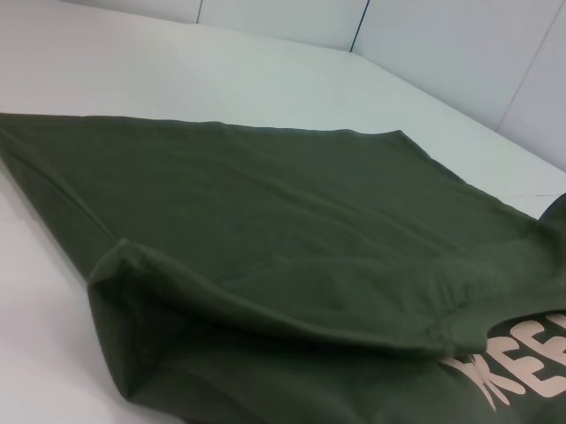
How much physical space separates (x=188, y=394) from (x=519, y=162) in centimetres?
71.4

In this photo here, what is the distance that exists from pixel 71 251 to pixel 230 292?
95mm

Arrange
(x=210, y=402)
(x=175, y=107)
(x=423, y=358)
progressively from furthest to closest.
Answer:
(x=175, y=107) > (x=423, y=358) > (x=210, y=402)

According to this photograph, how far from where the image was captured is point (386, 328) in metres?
0.33

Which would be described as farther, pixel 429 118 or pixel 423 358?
pixel 429 118

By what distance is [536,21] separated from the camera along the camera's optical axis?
0.88 m

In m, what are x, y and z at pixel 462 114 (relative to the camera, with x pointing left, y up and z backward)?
(-0.334, 0.184, -0.981)

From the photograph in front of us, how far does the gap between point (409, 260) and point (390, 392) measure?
0.498 ft

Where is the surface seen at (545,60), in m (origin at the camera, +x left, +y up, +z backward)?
(-0.431, 0.251, -0.876)

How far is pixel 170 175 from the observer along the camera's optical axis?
1.414ft

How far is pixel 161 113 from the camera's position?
541 mm

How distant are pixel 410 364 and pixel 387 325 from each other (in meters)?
0.03

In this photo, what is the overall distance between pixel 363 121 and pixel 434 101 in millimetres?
332

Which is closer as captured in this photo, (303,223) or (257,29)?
(303,223)

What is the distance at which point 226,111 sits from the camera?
1.986 ft

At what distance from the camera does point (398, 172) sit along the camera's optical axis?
0.60 meters

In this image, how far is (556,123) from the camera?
869mm

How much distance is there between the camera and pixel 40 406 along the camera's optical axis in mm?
222

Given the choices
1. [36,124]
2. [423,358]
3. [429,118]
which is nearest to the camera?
[423,358]

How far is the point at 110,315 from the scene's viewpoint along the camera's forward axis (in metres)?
0.26

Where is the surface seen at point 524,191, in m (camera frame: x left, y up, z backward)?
(-0.315, 0.031, -0.692)

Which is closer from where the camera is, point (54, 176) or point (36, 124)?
point (54, 176)

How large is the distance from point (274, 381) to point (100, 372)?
0.08 meters
